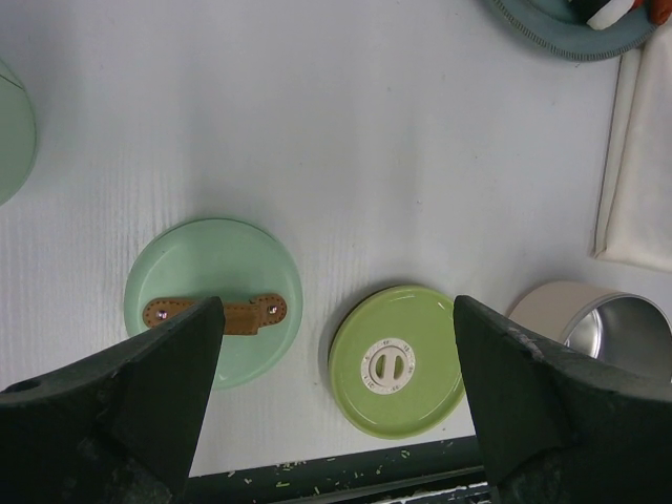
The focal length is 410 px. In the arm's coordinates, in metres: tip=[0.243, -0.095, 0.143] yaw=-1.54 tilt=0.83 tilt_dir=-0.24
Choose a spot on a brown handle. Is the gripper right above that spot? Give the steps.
Brown handle: pixel (265, 310)
Where the gripper would land: (286, 266)
Offset right in the image ≈ -0.015 m
Offset up in the image ≈ -0.026 m
Image right, in the arm's axes = (cos(yaw), sin(yaw)) = (cos(-1.54), sin(-1.54)) = (0.031, -1.000)
Image up, in the arm's axes = (-sin(yaw), cos(yaw)) = (1.000, 0.031)
Move = offset right × image right + offset up × image up = -0.015 × (0.031, -1.000) + (-0.026) × (1.000, 0.031) = (-0.026, 0.014) m
New position = tip + move = (0.243, -0.095) + (-0.026, 0.014) = (0.217, -0.081) m
Length of the move = √((-0.026)² + 0.014²) = 0.030 m
Lined up (within 0.02 m)? 0.030 ≥ 0.02, so no
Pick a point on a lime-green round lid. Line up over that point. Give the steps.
Lime-green round lid: pixel (395, 373)
Where the gripper would land: (286, 266)
Offset right in the image ≈ 0.079 m
Offset up in the image ≈ -0.083 m
Image right, in the arm's axes = (cos(yaw), sin(yaw)) = (cos(-1.54), sin(-1.54)) = (0.031, -1.000)
Image up, in the arm's axes = (-sin(yaw), cos(yaw)) = (1.000, 0.031)
Move = offset right × image right + offset up × image up = 0.079 × (0.031, -1.000) + (-0.083) × (1.000, 0.031) = (-0.081, -0.082) m
New position = tip + move = (0.243, -0.095) + (-0.081, -0.082) = (0.162, -0.177) m
Length of the move = √((-0.081)² + (-0.082)²) = 0.115 m
Lined up before the move (within 0.02 m)? 0.115 ≥ 0.02, so no
